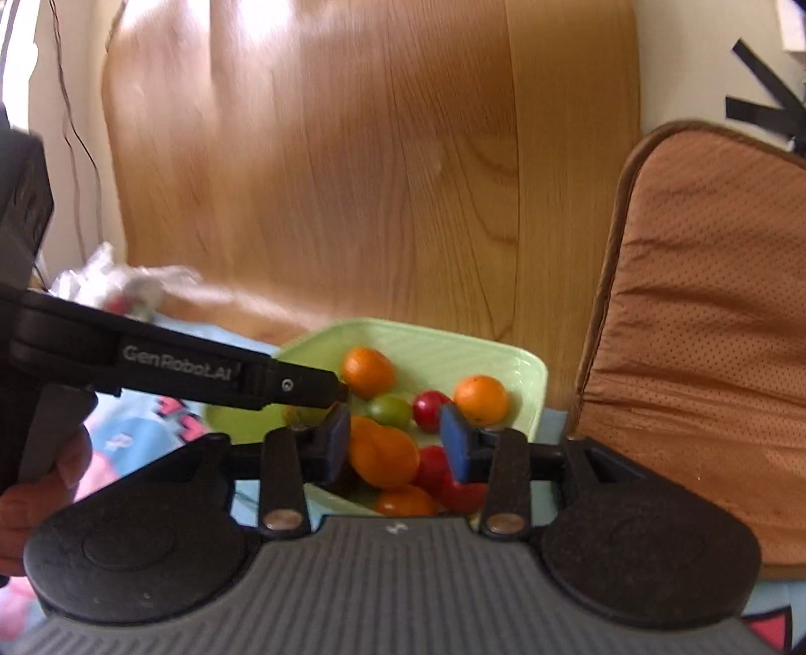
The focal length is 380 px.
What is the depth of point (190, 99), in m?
0.356
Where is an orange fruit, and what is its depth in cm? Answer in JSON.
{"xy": [479, 396], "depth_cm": 23.6}
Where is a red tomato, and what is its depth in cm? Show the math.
Location: (429, 401)
Edges: (420, 429), (436, 391)
Size in the image = sqrt((436 - 420)^2 + (429 - 391)^2) = 41 px
Physical size ≈ 2.8 cm
Distance = focal length * physical size / size in the image = 380 * 2.8 / 41 = 26.0 cm
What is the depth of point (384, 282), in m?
0.349
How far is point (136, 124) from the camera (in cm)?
42.3
